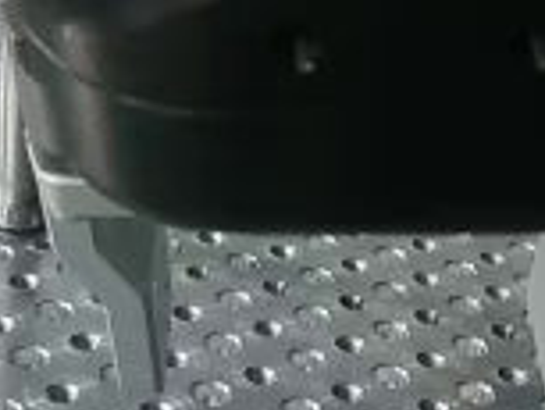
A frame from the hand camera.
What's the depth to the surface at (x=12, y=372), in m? 0.228 m
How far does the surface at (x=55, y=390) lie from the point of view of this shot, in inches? 8.9 in
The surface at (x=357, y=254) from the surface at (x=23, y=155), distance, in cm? 9.4 cm
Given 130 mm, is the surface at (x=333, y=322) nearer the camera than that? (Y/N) N
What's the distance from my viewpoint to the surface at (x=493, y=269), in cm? 30.5 cm
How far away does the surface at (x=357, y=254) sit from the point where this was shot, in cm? 30.0 cm
